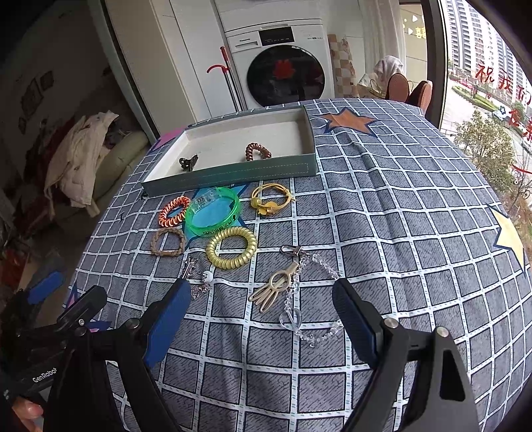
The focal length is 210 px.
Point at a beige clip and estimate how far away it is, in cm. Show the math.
Location: (265, 296)
Endpoints: (256, 304), (297, 263)
Size in pixels = √((297 - 256)² + (304 - 263)²) = 58 px
Actual size ≈ 5.3 cm
Depth = focal length × actual size / size in pixels = 210 × 5.3 / 58 = 19.2 cm
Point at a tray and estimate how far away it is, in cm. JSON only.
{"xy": [218, 141], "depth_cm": 40.1}
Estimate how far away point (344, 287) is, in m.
0.095
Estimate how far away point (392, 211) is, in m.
0.200
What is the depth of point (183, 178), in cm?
29.2
